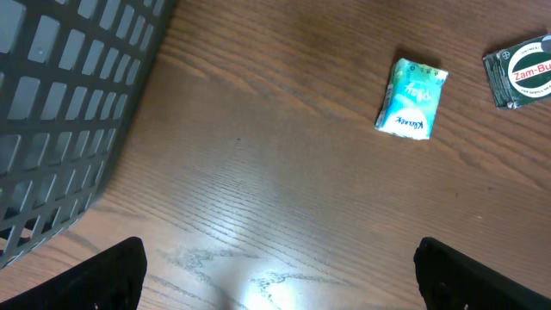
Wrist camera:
Check whether the grey basket near <79, 44> sits less than 41 cm away from the jaw tips.
A. No
B. Yes
B
What lateral offset separates the teal tissue pack near <414, 89> from the gripper's fingertips?
A. 13.8 cm right
B. 13.8 cm left
A
What planar move lines the claw up with the green packet near <517, 65>, no forward motion?
A. 24.7 cm right; 3.0 cm up
B. 24.7 cm left; 3.0 cm down
C. 24.7 cm left; 3.0 cm up
D. 24.7 cm right; 3.0 cm down
A
Would moving the gripper 46 cm in its pointing direction leave it still before the green packet near <517, 65>?
A. Yes
B. No
B
The teal tissue pack near <414, 89>: how far above or below the gripper axis, as the wrist camera sees it?
0.8 cm up
Advance the TCP 9 cm along its approach direction: would it remain short of the teal tissue pack near <414, 89>?
A. No
B. Yes
B
